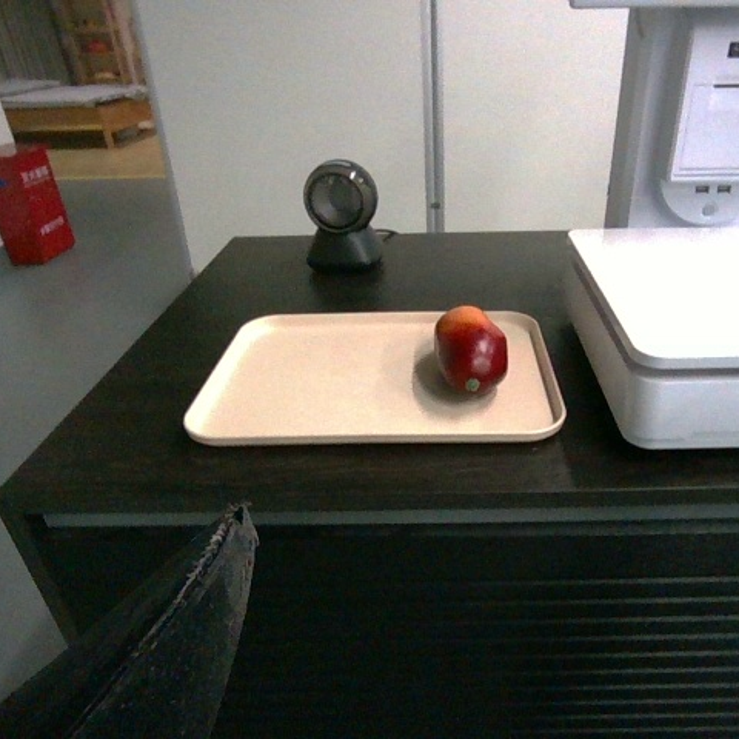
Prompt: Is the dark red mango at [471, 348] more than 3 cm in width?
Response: Yes.

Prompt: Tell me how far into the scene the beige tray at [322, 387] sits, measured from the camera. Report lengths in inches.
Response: 21.5 in.

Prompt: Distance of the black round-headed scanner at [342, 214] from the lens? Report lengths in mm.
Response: 770 mm.

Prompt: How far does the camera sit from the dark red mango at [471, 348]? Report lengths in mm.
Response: 499 mm.

